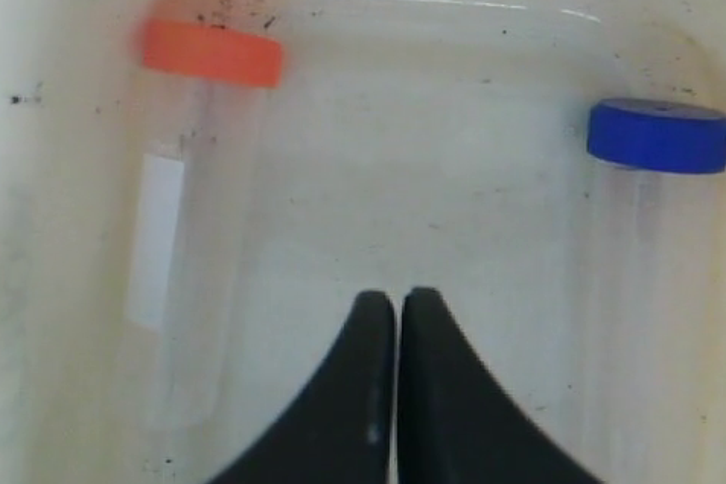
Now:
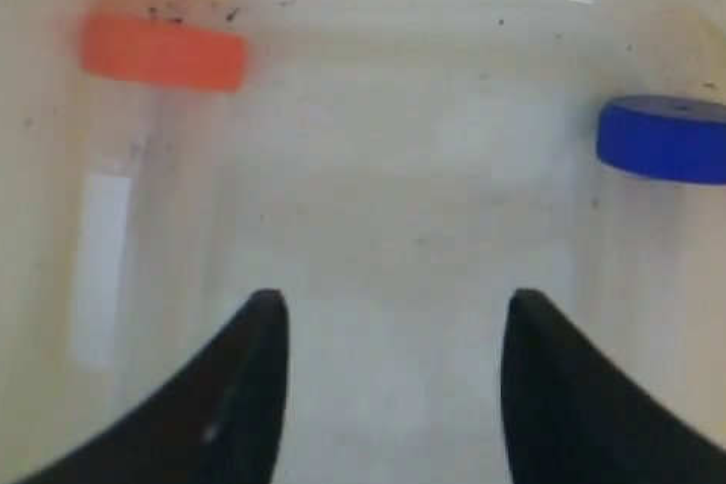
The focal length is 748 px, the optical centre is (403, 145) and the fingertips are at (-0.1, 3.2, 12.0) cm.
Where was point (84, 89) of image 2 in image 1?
[142, 84]
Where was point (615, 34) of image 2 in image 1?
[604, 43]
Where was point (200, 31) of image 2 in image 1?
[243, 35]
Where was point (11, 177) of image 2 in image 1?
[85, 156]
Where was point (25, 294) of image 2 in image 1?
[92, 259]
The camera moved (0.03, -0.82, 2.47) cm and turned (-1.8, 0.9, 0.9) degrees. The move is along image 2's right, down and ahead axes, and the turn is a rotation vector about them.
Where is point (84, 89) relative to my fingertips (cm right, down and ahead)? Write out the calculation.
In image 1: (142, 84)
Lens distortion: small
Corrected for the turn = (142, 84) rotated by (1.8, -0.9, -0.9) degrees = (127, 64)
Disparity in x = 127 - 84 = 43 px
Pixels from centre = 127 - 403 = -276 px
Depth = (focal length * move right - pixels from centre * move ahead) / disparity = (748 * 0.03 - (-276) * 2.47) / 43 = (22.44 - (-681.72)) / 43 = 704.16 / 43 = 16.4 cm
Right of the camera = (x - centre x) * depth / focal length = (84 - 403) * 16.4 / 748 = -7.0 cm
Down from the camera = (y - centre y) * depth / focal length = (89 - 145) * 16.4 / 748 = -1.2 cm
Offset = (right, down, depth) - fingertips = (-7.0, -1.2, 16.4) - (-0.1, 3.2, 12.0) = (-6.9, -4.4, 4.4) cm
Is that point where the fingertips would close? no
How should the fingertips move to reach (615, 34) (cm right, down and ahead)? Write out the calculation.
In image 1: (604, 43)
Lens distortion: small
Corrected for the turn = (604, 43) rotated by (1.8, -0.9, -0.9) degrees = (591, 16)
Disparity in x = 591 - 615 = -24 px
Pixels from centre = 591 - 403 = 188 px
Depth = (focal length * move right - pixels from centre * move ahead) / disparity = (748 * 0.03 - 188 * 2.47) / (-24) = (22.44 - 464.36) / (-24) = -441.92 / (-24) = 18.4 cm
Right of the camera = (x - centre x) * depth / focal length = (615 - 403) * 18.4 / 748 = 5.2 cm
Down from the camera = (y - centre y) * depth / focal length = (34 - 145) * 18.4 / 748 = -2.7 cm
Offset = (right, down, depth) - fingertips = (5.2, -2.7, 18.4) - (-0.1, 3.2, 12.0) = (5.3, -5.9, 6.4) cm
Is that point where the fingertips would close? no
